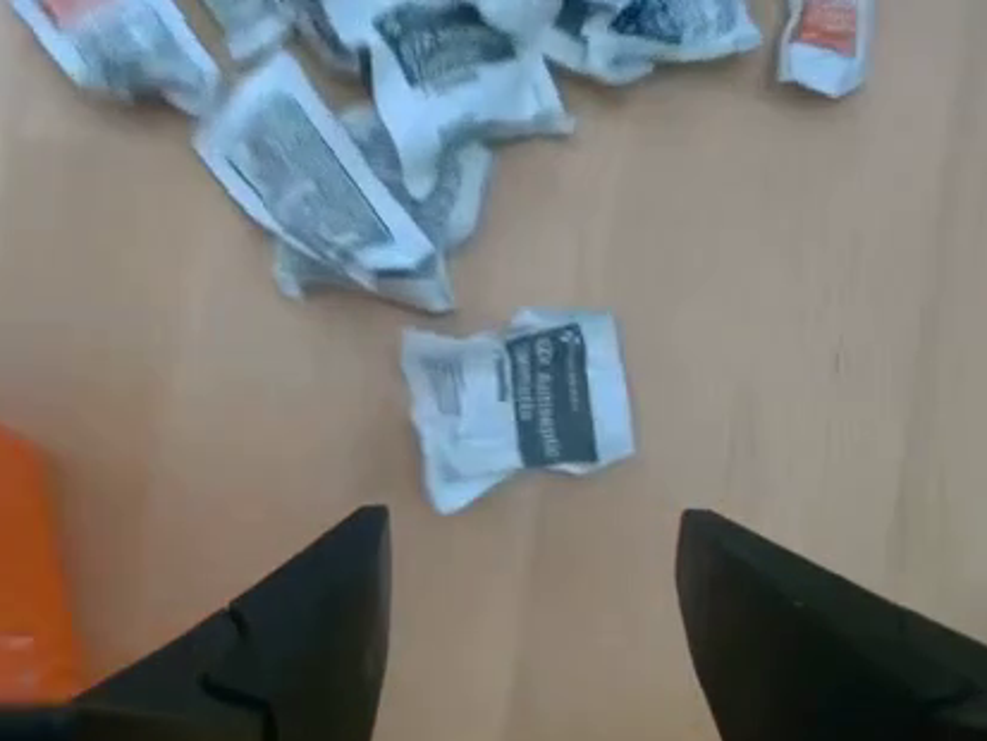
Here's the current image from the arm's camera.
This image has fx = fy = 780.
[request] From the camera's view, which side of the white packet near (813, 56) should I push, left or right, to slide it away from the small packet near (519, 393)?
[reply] Left
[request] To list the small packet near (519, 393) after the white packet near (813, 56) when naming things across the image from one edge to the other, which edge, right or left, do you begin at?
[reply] Right
